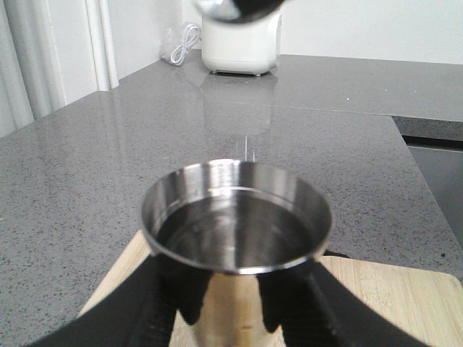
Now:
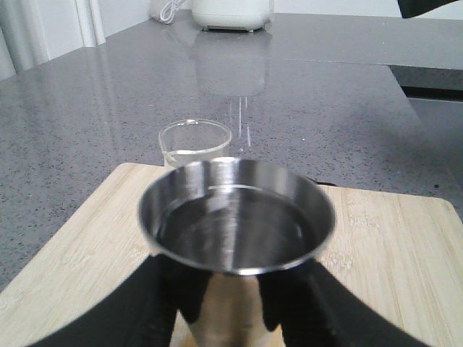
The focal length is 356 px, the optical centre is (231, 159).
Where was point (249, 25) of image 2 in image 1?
[255, 70]
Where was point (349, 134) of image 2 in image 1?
[357, 194]
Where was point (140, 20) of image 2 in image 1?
[151, 61]
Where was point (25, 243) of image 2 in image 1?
[52, 315]
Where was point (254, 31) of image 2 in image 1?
[260, 75]
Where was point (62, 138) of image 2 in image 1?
[82, 194]
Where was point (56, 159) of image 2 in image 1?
[77, 218]
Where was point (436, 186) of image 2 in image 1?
[443, 255]
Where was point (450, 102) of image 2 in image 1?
[452, 151]
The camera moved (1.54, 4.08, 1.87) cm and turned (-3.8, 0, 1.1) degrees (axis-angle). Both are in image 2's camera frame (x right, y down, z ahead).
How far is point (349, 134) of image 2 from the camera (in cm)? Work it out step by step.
Match in image 1: (357, 194)
Lens distortion: small
Without the rotation = (357, 194) rotated by (3.8, 0, -1.1) degrees = (357, 168)
Parallax in y = 168 − 134 = 34 px
Pixels from centre = 168 − 159 = 9 px
Depth = (focal length × move down − pixels from centre × move ahead) / parallax = (356 × 4.08 − 9 × 1.87) / 34 = (1452.48 − 16.83) / 34 = 1435.65 / 34 = 42.2 cm
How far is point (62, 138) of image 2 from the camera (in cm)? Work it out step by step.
Match in image 1: (82, 194)
Lens distortion: small
Without the rotation = (82, 194) rotated by (3.8, 0, -1.1) degrees = (83, 173)
Parallax in y = 173 − 138 = 35 px
Pixels from centre = 173 − 159 = 14 px
Depth = (focal length × move down − pixels from centre × move ahead) / parallax = (356 × 4.08 − 14 × 1.87) / 35 = (1452.48 − 26.18) / 35 = 1426.3 / 35 = 40.8 cm
